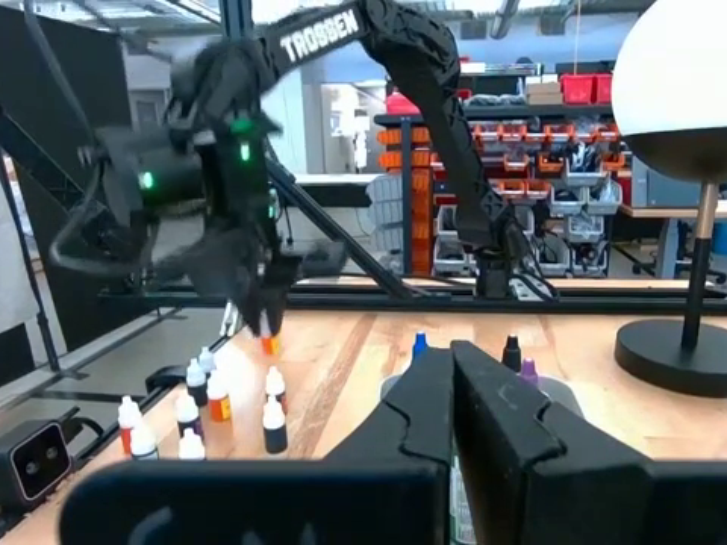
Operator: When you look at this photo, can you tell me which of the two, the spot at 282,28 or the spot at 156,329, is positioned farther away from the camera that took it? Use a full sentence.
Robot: Between the spot at 282,28 and the spot at 156,329, the object deeper in the scene is the spot at 156,329.
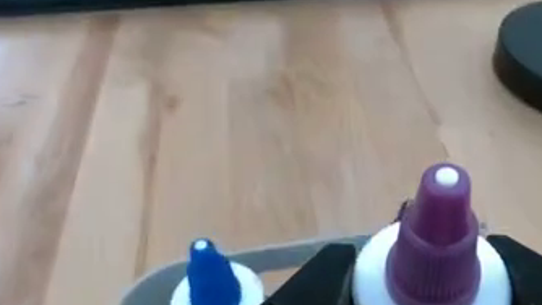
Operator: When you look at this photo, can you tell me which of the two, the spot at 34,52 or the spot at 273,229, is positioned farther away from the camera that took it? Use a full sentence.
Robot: Between the spot at 34,52 and the spot at 273,229, the object deeper in the scene is the spot at 34,52.
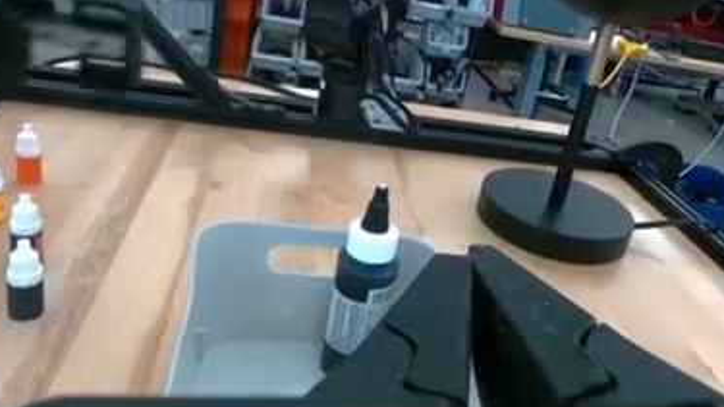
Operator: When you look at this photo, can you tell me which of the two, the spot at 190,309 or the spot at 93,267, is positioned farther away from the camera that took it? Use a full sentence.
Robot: Between the spot at 190,309 and the spot at 93,267, the object deeper in the scene is the spot at 93,267.
